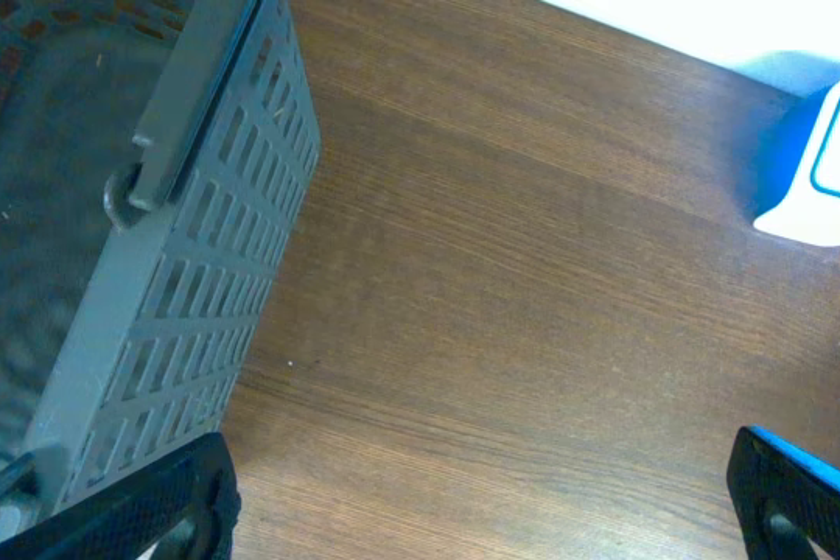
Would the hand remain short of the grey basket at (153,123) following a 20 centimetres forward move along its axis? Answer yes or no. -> No.
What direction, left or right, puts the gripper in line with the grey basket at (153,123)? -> left
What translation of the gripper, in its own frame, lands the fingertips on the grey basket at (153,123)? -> Left: 11.1 centimetres / up: 4.6 centimetres / forward: 10.3 centimetres.
